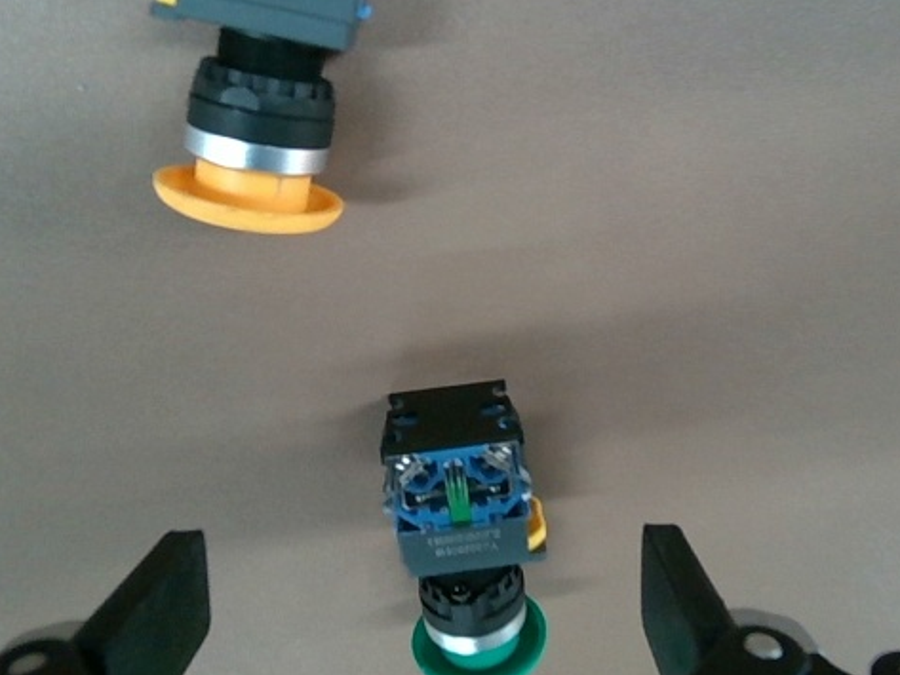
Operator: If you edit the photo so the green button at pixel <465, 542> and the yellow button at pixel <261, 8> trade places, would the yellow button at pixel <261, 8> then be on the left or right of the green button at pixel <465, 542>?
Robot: right
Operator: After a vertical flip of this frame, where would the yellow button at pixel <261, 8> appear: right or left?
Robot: left
